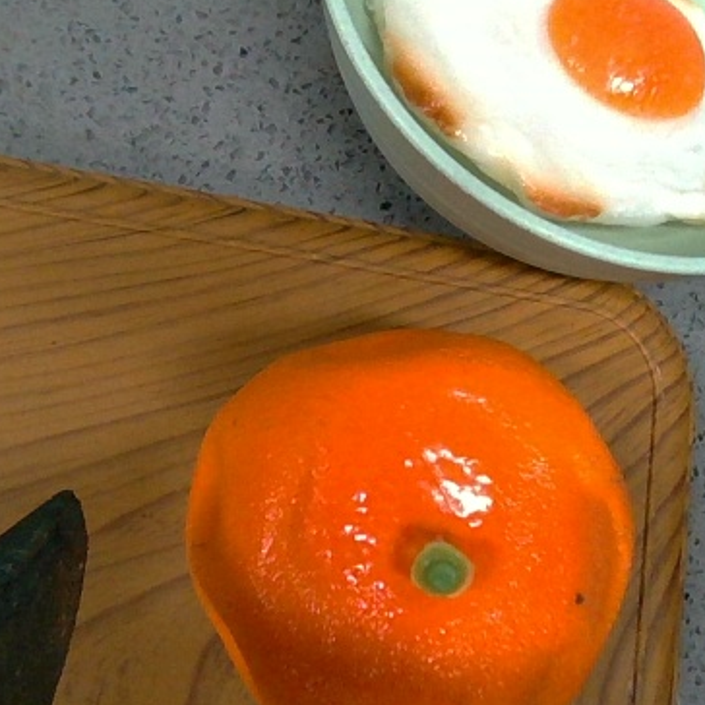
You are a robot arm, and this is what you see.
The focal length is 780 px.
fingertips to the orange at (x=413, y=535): 0.004 m
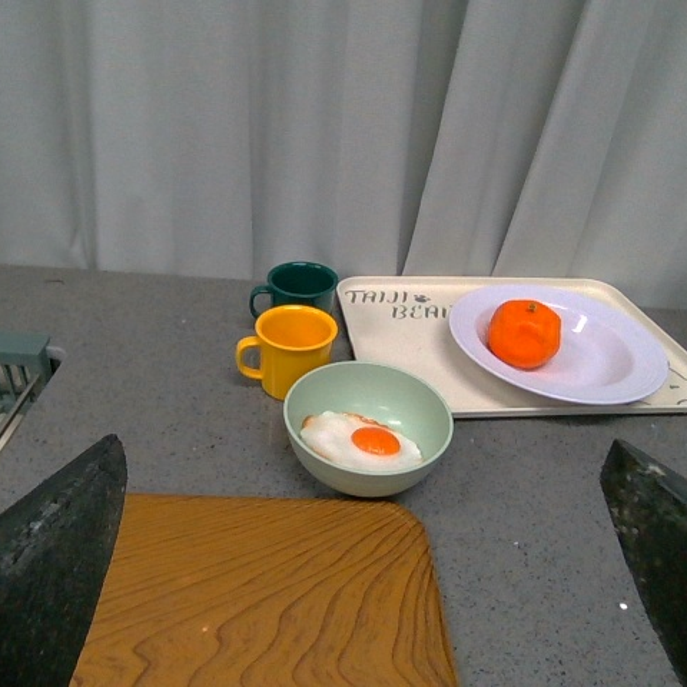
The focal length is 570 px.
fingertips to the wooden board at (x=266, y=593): 0.301 m
